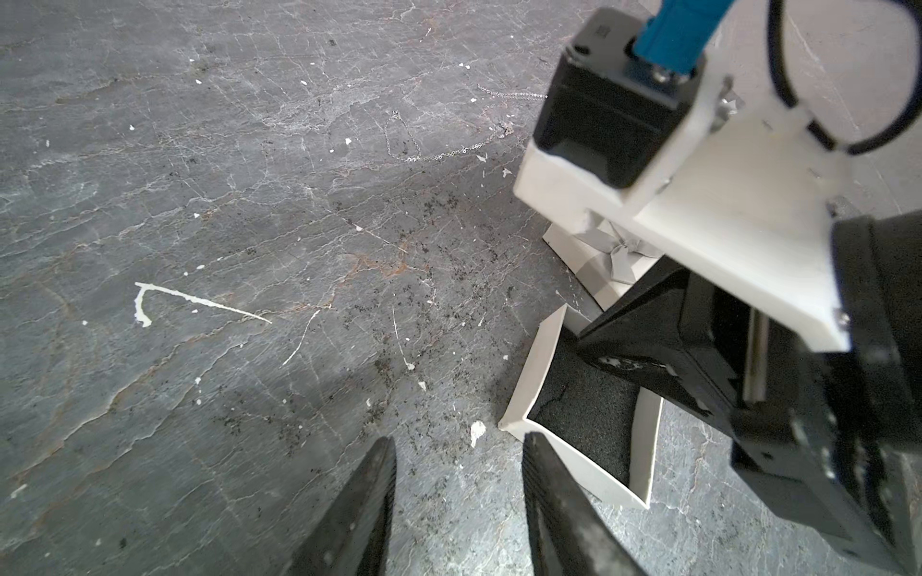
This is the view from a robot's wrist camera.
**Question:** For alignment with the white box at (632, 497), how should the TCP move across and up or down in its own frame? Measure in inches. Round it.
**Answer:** The gripper should go 3in to the right and 3in down.

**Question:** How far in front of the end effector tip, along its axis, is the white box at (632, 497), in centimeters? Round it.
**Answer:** Roughly 4cm ahead of the tips.

